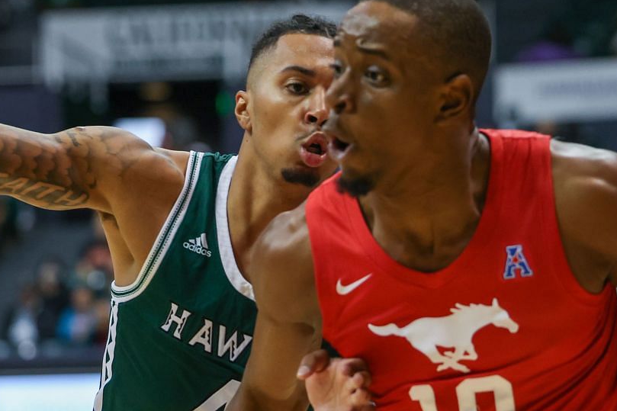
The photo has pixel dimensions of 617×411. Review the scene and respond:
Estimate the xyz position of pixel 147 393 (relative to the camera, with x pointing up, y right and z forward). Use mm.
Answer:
(-432, -370, 3978)

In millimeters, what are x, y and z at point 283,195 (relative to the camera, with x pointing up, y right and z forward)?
(23, -59, 4028)

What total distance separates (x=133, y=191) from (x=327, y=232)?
775mm

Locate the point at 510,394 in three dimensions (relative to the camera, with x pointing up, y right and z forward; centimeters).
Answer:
(-36, 39, 330)

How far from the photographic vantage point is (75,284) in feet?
58.6

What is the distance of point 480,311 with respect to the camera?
3.25m

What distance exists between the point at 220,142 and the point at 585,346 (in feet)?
63.2

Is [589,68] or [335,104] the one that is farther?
[589,68]

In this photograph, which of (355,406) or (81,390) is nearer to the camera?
(355,406)

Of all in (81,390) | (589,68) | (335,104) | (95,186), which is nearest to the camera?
(335,104)

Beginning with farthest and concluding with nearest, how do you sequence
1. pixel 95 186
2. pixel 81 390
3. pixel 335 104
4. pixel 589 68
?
pixel 589 68 → pixel 81 390 → pixel 95 186 → pixel 335 104

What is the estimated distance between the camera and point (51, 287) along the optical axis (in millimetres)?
17435

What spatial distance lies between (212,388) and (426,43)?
3.81 ft

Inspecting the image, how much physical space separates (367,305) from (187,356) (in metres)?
0.76

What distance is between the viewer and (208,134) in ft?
78.0

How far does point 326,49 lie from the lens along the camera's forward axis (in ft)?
13.2

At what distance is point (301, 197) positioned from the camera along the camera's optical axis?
4.05m

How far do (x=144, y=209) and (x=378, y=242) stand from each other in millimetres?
844

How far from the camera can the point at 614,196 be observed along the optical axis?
10.5ft

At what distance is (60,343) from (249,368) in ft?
44.2

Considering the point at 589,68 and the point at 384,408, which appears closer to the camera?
the point at 384,408

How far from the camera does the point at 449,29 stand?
10.5 feet

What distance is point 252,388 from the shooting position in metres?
3.55
